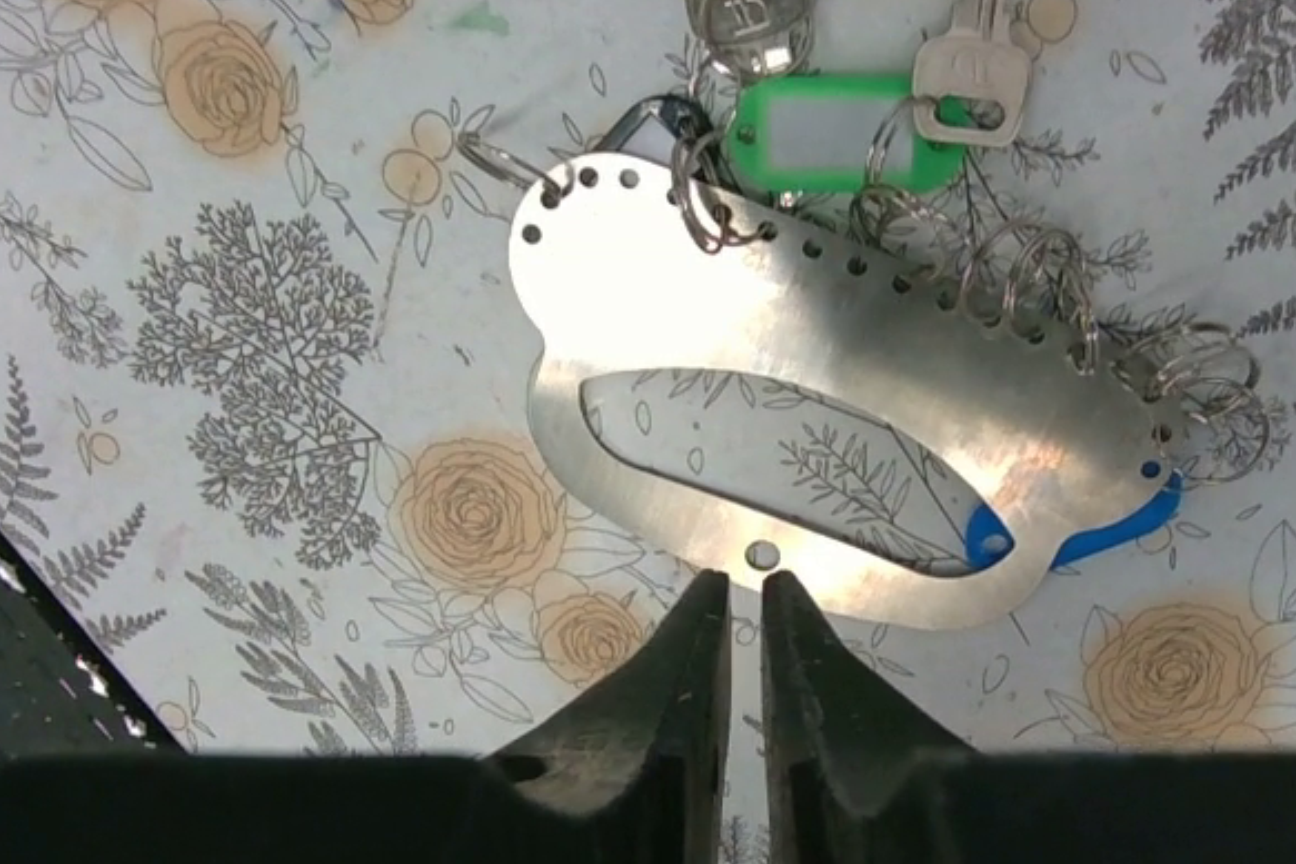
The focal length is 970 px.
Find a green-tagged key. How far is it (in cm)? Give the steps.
Position in the image: (808, 116)
Edges: (845, 77), (847, 193)
Size in the image = sqrt((847 - 845)^2 + (193 - 77)^2) = 116 px
Physical size ≈ 2.2 cm
Depth = focal length * physical size / size in the image = 970 * 2.2 / 116 = 18.4 cm
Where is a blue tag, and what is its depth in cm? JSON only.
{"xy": [1103, 538], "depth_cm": 22.2}
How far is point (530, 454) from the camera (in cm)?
22.2
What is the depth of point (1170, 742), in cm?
23.9
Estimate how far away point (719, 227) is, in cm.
20.1
